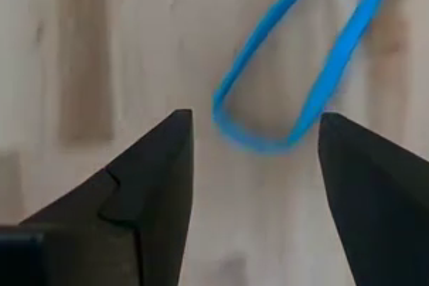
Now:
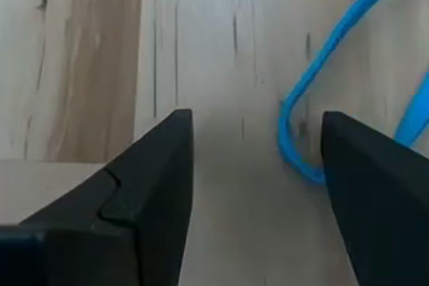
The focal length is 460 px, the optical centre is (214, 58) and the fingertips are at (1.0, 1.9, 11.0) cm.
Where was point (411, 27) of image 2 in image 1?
[310, 30]
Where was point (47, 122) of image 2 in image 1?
[54, 119]
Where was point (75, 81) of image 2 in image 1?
[70, 89]
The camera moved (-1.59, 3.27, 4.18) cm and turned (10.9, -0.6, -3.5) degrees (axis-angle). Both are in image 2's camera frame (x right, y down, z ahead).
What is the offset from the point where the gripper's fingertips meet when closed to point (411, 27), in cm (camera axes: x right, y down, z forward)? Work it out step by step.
Same point in image 1: (310, 30)
Lens distortion: small
With the camera's turn undone = (310, 30) rotated by (-10.9, 0.6, 3.5) degrees = (315, 124)
Shift in y = 124 - 27 = 97 px
Pixels from centre = 124 - 58 = 66 px
Depth = (focal length * move down - pixels from centre * move ahead) / shift = (460 * 3.27 - 66 * 4.18) / 97 = (1504.2 - 275.88) / 97 = 1228.32 / 97 = 12.7 cm
Right of the camera = (x - centre x) * depth / focal length = (411 - 214) * 12.7 / 460 = 5.4 cm
Down from the camera = (y - centre y) * depth / focal length = (27 - 58) * 12.7 / 460 = -0.9 cm
Offset = (right, down, depth) - fingertips = (5.4, -0.9, 12.7) - (1.0, 1.9, 11.0) = (4.4, -2.8, 1.7) cm
Between the fingers? no
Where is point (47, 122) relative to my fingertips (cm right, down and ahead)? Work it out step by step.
Same point in image 1: (54, 119)
Lens distortion: small
With the camera's turn undone = (54, 119) rotated by (-10.9, 0.6, 3.5) degrees = (46, 201)
Shift in y = 201 - 122 = 79 px
Pixels from centre = 201 - 58 = 143 px
Depth = (focal length * move down - pixels from centre * move ahead) / shift = (460 * 3.27 - 143 * 4.18) / 79 = (1504.2 - 597.74) / 79 = 906.46 / 79 = 11.5 cm
Right of the camera = (x - centre x) * depth / focal length = (47 - 214) * 11.5 / 460 = -4.2 cm
Down from the camera = (y - centre y) * depth / focal length = (122 - 58) * 11.5 / 460 = 1.6 cm
Offset = (right, down, depth) - fingertips = (-4.2, 1.6, 11.5) - (1.0, 1.9, 11.0) = (-5.2, -0.3, 0.5) cm
Between the fingers? no
